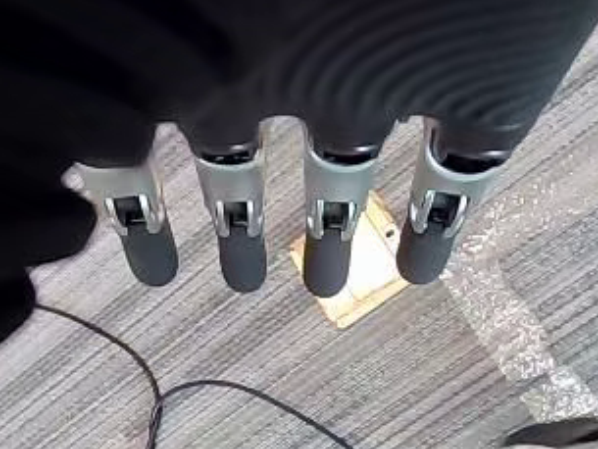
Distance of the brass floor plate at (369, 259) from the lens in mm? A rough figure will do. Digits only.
629

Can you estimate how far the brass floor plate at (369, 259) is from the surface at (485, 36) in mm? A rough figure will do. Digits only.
567

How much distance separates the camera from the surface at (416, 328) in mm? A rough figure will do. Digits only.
606

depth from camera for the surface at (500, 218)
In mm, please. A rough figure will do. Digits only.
590

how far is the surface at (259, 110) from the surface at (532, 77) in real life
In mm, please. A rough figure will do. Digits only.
35

